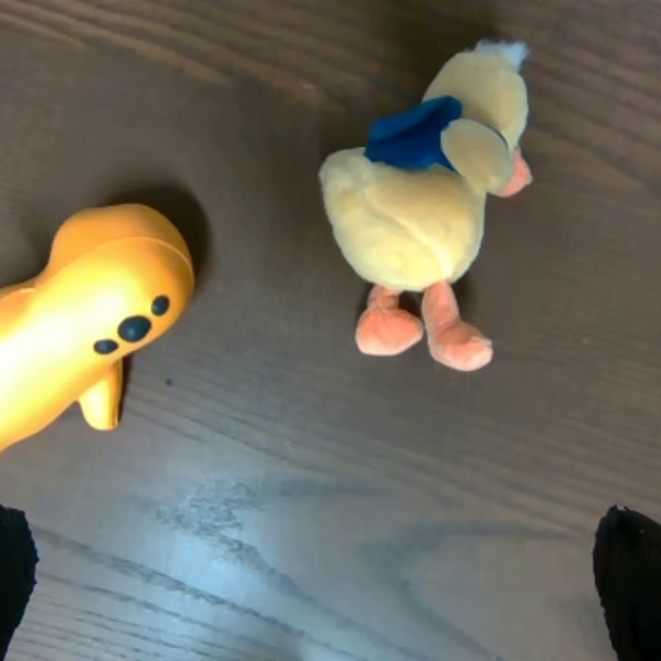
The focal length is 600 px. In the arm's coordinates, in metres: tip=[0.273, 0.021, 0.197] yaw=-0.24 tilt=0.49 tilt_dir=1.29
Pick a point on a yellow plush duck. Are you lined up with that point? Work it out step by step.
Yellow plush duck: pixel (406, 184)
Going straight down, the gripper lands at: (293, 409)
Error right in the picture ≈ 0.044 m
Error up in the picture ≈ 0.099 m
Picture right, in the arm's axes = (cos(yaw), sin(yaw)) = (cos(-0.24), sin(-0.24)) = (0.971, -0.238)
Picture up, in the arm's axes = (-sin(yaw), cos(yaw)) = (0.238, 0.971)
Move = error right · picture right + error up · picture up = 0.044 · (0.971, -0.238) + 0.099 · (0.238, 0.971) = (0.066, 0.086) m
Target = tip + move = (0.273, 0.021) + (0.066, 0.086) = (0.339, 0.107) m
Distance to move = √(0.066² + 0.086²) = 0.108 m
Lined up (within 0.02 m)? 0.108 ≥ 0.02, so no
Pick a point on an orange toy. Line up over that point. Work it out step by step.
Orange toy: pixel (22, 355)
Going straight down, the gripper lands at: (293, 409)
Error right in the picture ≈ -0.110 m
Error up in the picture ≈ 0.027 m
Picture right, in the arm's axes = (cos(yaw), sin(yaw)) = (cos(-0.24), sin(-0.24)) = (0.971, -0.238)
Picture up, in the arm's axes = (-sin(yaw), cos(yaw)) = (0.238, 0.971)
Move = error right · picture right + error up · picture up = -0.110 · (0.971, -0.238) + 0.027 · (0.238, 0.971) = (-0.100, 0.052) m
Target = tip + move = (0.273, 0.021) + (-0.100, 0.052) = (0.173, 0.073) m
Distance to move = √((-0.100)² + 0.052²) = 0.113 m
Already lined up (within 0.02 m)? 0.113 ≥ 0.02, so no
